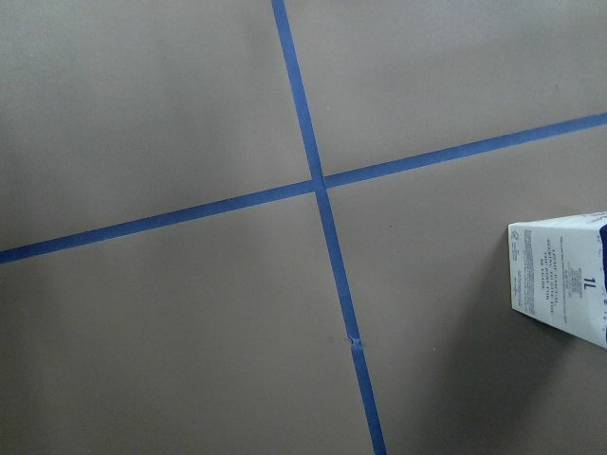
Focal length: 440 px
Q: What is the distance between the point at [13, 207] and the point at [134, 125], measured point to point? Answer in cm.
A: 11.8 centimeters.
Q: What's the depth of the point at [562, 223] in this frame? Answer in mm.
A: 294 millimeters.
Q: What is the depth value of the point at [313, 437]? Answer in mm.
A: 365 millimeters.
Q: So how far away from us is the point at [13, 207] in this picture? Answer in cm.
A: 35.5 centimeters.
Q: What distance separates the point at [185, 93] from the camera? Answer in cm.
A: 35.2 centimeters.
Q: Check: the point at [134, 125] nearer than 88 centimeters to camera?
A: Yes.
